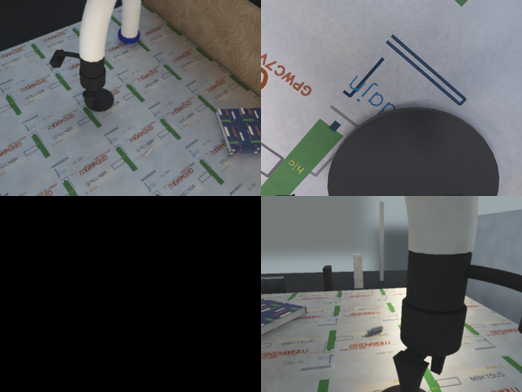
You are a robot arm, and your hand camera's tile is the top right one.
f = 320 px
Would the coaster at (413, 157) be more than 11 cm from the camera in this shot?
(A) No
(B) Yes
B
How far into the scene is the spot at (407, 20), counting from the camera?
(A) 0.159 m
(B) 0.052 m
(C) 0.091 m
A
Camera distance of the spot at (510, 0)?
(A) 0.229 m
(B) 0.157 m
B
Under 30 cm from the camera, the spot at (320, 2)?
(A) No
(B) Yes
B
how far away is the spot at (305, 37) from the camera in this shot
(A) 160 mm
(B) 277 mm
A
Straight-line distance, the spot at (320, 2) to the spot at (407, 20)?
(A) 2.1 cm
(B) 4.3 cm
B
